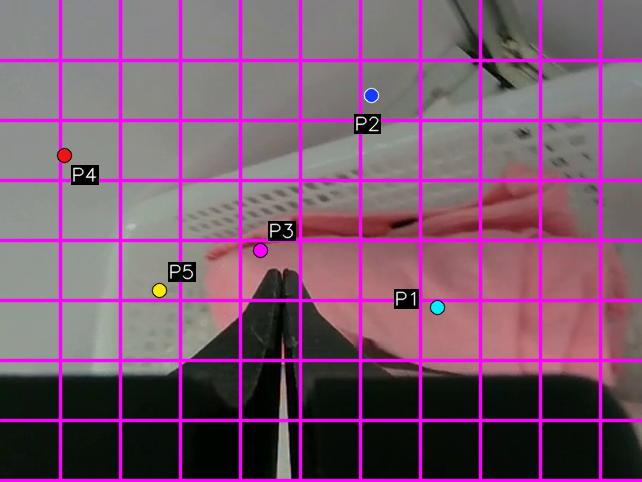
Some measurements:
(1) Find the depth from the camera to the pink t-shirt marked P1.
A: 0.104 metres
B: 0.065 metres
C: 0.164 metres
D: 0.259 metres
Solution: D
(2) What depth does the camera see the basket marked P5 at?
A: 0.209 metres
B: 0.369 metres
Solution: B
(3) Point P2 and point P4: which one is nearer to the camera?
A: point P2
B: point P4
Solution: B
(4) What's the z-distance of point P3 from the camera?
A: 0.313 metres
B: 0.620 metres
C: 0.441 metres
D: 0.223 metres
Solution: A
